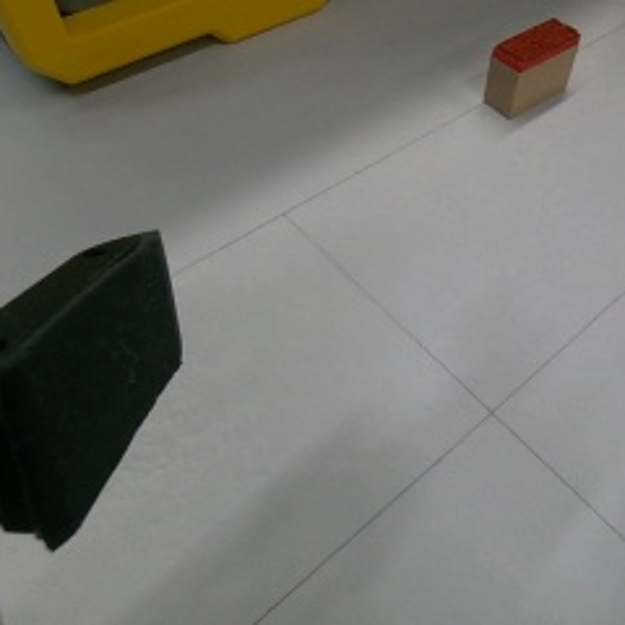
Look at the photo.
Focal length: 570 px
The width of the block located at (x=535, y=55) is four centimetres.
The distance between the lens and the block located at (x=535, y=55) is twenty-one centimetres.
